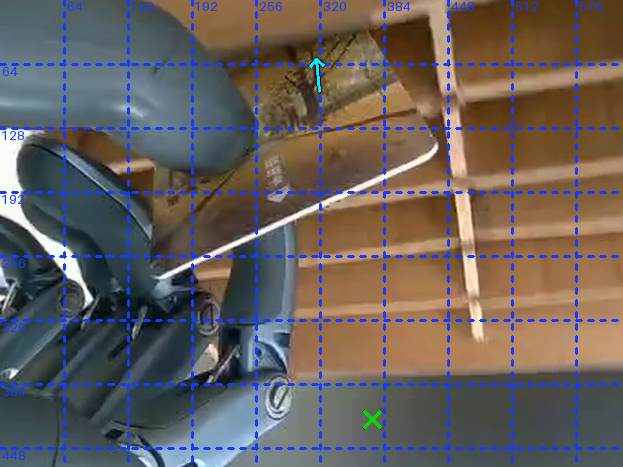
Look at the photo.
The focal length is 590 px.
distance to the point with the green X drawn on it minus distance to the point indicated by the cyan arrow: 14.5 centimetres
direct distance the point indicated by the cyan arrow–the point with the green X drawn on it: 19.3 centimetres
